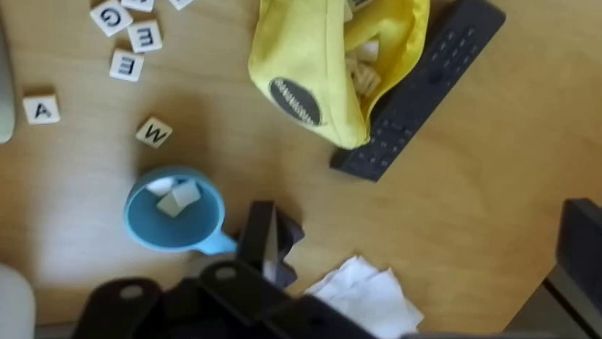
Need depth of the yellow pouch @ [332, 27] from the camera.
0.325 metres
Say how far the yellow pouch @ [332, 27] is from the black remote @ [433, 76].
0.118 metres
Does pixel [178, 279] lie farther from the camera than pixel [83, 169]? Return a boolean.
true
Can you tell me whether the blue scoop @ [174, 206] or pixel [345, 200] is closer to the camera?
the blue scoop @ [174, 206]
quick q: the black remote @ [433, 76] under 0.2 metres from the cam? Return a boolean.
false
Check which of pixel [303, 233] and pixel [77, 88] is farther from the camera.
pixel [303, 233]
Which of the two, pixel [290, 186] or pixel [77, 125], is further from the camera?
pixel [290, 186]
